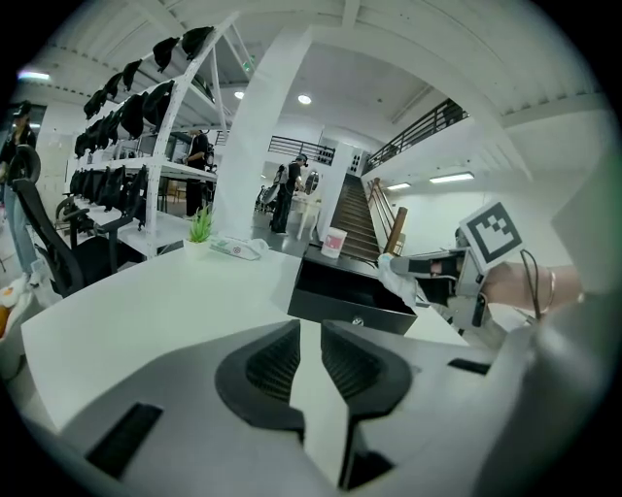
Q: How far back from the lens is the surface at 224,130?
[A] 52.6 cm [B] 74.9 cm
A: [B] 74.9 cm
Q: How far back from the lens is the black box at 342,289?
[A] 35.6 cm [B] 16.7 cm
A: [A] 35.6 cm
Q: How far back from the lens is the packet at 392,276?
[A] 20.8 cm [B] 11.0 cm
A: [A] 20.8 cm
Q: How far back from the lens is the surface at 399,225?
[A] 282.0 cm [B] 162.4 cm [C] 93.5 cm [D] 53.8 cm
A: [A] 282.0 cm
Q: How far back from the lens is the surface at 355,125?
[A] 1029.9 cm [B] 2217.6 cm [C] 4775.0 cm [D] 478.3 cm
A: [D] 478.3 cm
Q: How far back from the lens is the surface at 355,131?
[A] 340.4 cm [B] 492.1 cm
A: [B] 492.1 cm
